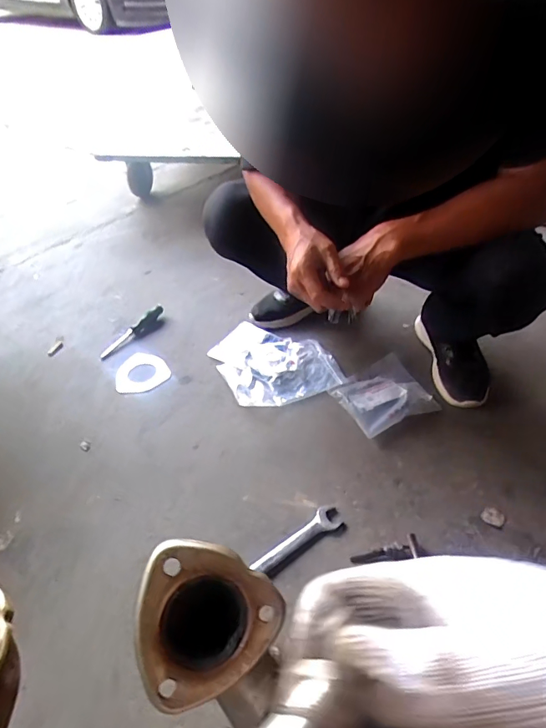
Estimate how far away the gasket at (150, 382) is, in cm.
101.4
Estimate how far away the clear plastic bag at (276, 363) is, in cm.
101.1
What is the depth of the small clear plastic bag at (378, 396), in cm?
91.3
